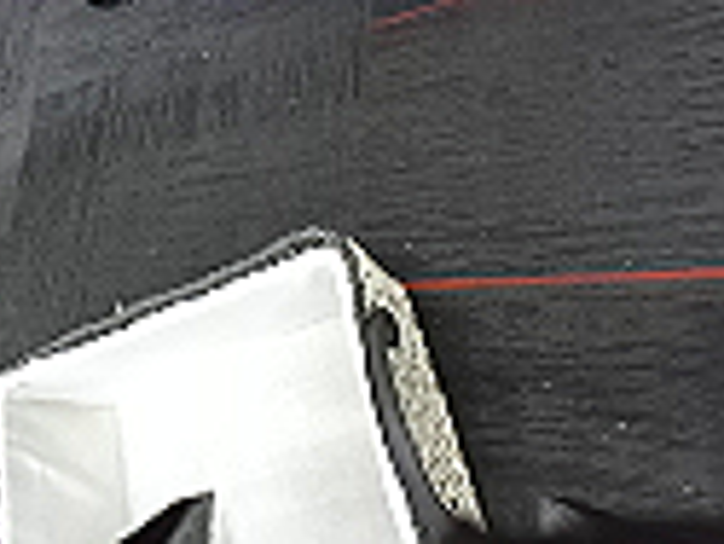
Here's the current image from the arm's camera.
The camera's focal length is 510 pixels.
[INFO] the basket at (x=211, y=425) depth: 52.8 cm.
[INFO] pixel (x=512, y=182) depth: 50.9 cm.
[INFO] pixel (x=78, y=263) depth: 69.3 cm.
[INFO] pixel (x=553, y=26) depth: 53.7 cm.
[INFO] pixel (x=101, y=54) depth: 79.9 cm.
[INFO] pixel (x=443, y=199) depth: 52.8 cm.
